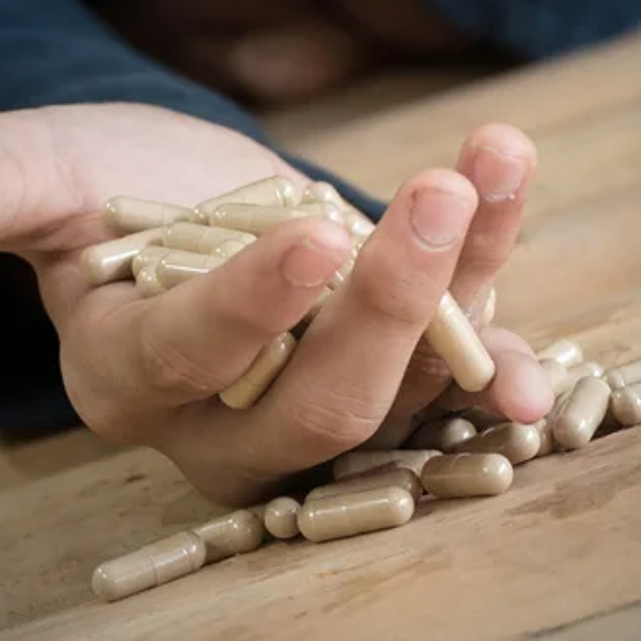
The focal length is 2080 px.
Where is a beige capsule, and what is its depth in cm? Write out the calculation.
Pixel: (267, 215)
Opposite edges: (209, 219), (339, 211)
Size in pixels = sqrt((339 - 209)^2 + (219 - 211)^2) = 130 px
True size: about 2.2 cm
Depth = focal length * true size / size in pixels = 2080 * 2.2 / 130 = 35.2 cm
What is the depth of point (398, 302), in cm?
31.3
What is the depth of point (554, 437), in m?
0.346
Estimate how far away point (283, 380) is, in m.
0.330
